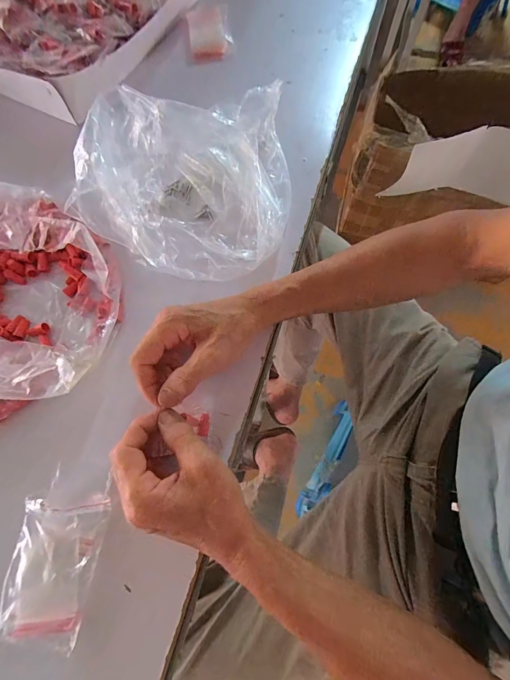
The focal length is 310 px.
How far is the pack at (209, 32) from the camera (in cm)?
49.4
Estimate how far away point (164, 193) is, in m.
0.308
